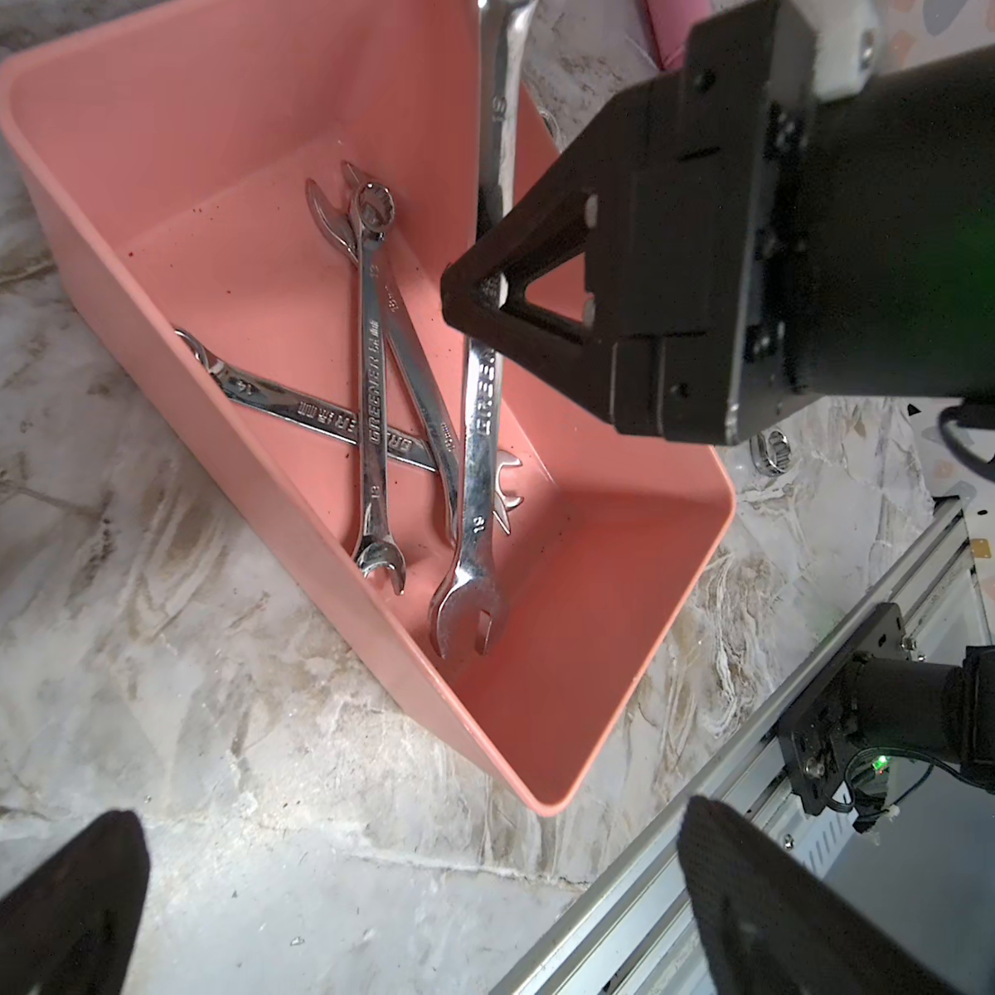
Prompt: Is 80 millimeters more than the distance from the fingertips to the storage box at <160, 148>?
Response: no

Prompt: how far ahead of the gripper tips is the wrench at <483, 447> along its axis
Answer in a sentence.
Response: The axial distance from the jaws to the wrench at <483, 447> is 13.7 centimeters.

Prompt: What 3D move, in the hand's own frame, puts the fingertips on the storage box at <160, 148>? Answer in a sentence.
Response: The fingertips will meet the storage box at <160, 148> after a gripper-frame move of 7.8 centimeters left, 10.5 centimeters up and 13.7 centimeters forward.

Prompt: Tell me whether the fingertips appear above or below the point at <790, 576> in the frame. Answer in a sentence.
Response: The fingertips appear below the point at <790, 576> in the frame.

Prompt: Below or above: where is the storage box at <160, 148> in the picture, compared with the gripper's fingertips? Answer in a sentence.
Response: In the picture, the storage box at <160, 148> is above the gripper's fingertips.

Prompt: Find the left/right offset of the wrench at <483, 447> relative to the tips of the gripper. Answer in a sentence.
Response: The left/right displacement of the wrench at <483, 447> relative to the tool tip is 2.6 centimeters right.

